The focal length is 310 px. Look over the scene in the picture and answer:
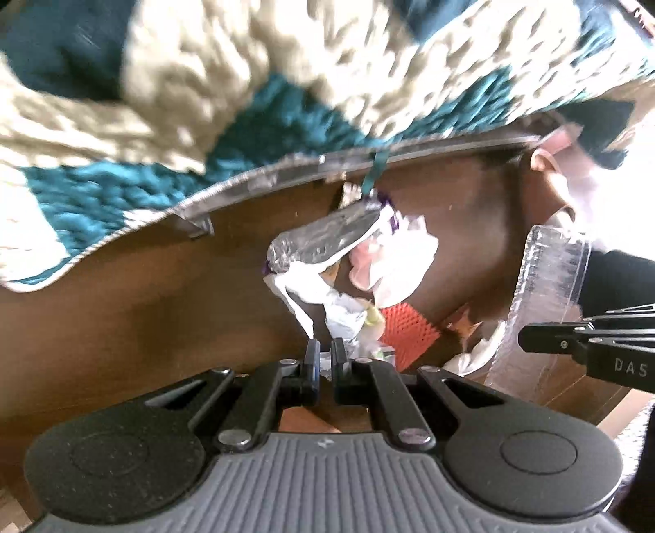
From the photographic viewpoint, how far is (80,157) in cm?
10.9

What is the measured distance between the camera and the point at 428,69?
0.414ft

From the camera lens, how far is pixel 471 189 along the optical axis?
1.473ft

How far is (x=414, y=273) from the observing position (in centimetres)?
37.4

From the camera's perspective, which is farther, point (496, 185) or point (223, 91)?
point (496, 185)

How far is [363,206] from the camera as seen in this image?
329 mm

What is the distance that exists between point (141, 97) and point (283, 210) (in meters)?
0.34

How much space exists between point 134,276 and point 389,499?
0.48 metres

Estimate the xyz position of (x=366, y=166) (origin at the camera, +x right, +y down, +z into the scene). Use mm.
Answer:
(49, -122, 340)

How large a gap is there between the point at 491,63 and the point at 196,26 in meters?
0.15

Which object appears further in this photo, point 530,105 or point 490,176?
point 490,176

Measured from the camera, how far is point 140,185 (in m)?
0.17

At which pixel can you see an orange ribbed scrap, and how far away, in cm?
[409, 332], 42.7 cm

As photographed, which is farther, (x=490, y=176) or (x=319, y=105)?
(x=490, y=176)

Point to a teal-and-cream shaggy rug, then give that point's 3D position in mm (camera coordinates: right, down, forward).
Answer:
[205,82], at (-48, -77, 100)

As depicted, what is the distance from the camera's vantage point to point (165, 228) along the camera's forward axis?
0.41 metres

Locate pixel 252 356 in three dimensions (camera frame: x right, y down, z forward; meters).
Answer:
(-0.104, 0.123, 0.423)

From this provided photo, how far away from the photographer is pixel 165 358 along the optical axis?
1.359ft

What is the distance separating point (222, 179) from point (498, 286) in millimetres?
442
